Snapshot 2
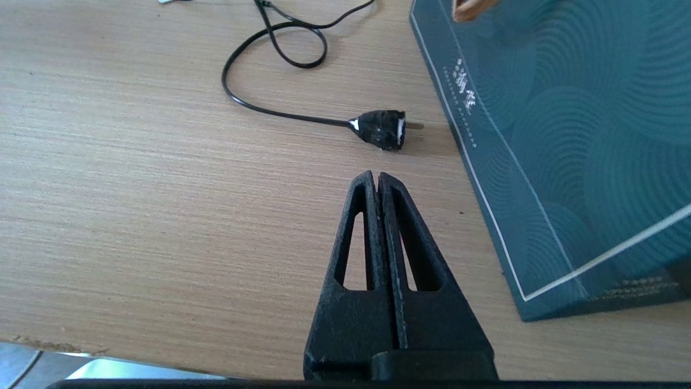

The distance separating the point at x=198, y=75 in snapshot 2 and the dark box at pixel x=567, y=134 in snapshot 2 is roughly 33 centimetres.
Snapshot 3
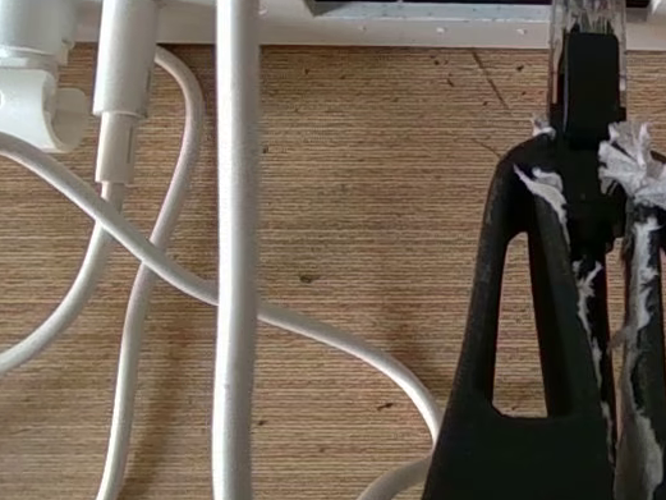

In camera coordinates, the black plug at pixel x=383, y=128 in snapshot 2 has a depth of 31 centimetres.
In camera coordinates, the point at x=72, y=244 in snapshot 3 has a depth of 17 centimetres.
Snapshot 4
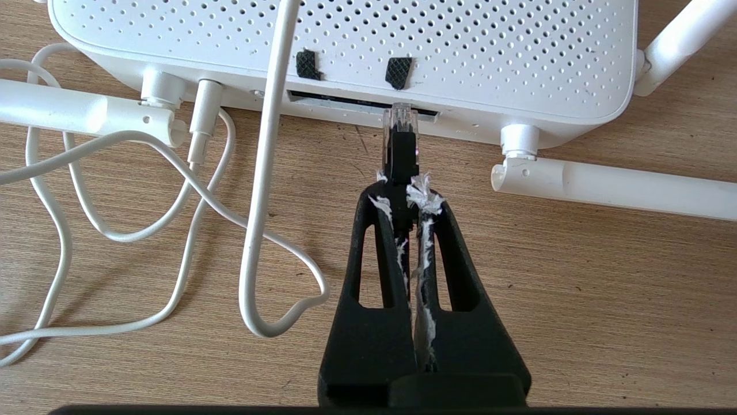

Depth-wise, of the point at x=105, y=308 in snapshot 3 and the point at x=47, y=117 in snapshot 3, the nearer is the point at x=47, y=117 in snapshot 3.
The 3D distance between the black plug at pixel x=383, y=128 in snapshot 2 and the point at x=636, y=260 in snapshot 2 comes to 20 centimetres.
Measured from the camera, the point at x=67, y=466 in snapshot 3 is 17 centimetres away.
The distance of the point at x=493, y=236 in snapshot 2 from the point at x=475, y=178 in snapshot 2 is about 5 centimetres.
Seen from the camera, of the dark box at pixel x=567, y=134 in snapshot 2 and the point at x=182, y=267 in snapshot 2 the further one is the point at x=182, y=267 in snapshot 2.
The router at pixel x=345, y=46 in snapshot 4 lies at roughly 13 centimetres from the camera.
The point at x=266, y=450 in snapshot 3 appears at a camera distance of 16 centimetres.
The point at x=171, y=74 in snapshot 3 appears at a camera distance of 17 centimetres.
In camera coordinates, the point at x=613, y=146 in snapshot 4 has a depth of 17 centimetres.
